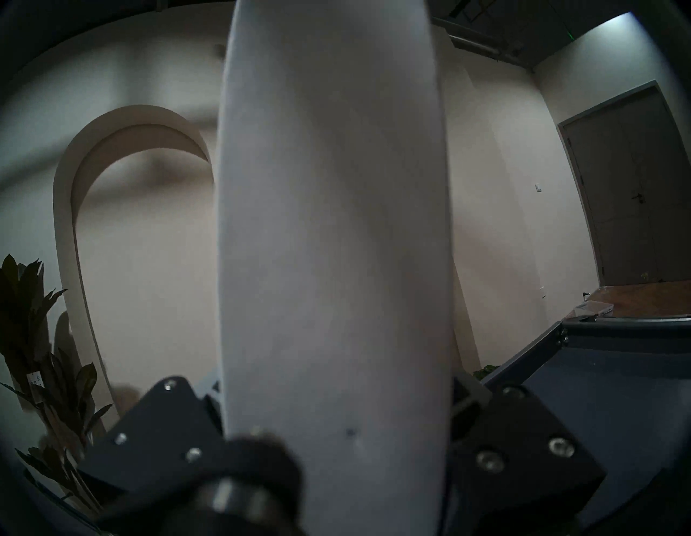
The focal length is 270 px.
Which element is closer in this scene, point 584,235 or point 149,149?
point 149,149

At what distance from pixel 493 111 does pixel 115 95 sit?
10.283ft

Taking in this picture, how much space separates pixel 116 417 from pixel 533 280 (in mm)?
2906

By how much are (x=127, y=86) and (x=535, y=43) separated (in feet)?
14.230

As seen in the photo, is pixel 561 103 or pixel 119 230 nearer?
pixel 119 230

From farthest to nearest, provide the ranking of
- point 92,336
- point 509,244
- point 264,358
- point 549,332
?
point 509,244, point 92,336, point 549,332, point 264,358

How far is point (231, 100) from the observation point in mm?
54

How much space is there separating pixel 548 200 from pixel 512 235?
120.2 cm

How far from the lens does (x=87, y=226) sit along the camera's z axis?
1.138 metres

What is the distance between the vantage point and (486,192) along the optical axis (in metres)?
1.887

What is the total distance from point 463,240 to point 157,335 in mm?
1882

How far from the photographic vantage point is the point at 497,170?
1978 millimetres

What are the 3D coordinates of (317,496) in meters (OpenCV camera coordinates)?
(-0.006, 0.052, 0.054)

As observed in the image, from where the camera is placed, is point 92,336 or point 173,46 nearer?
point 92,336

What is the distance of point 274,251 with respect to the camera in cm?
5.4

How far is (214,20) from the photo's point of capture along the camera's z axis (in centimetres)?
128.7

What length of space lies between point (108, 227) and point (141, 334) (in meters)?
0.576

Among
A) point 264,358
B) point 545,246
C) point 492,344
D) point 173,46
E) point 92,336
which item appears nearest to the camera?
point 264,358

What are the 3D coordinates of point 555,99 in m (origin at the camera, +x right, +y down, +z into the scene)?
(2.837, -2.249, 2.824)

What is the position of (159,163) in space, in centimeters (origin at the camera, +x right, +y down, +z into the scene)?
(-99.1, -56.8, 129.8)

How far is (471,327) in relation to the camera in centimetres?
165.8

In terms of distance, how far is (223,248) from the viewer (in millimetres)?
54

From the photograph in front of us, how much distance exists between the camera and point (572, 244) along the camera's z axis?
8.790 feet
